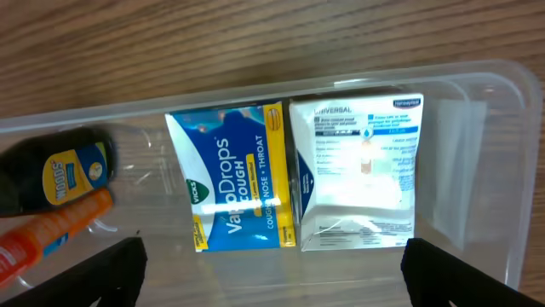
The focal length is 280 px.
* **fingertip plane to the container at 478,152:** 12.5 cm
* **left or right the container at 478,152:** right
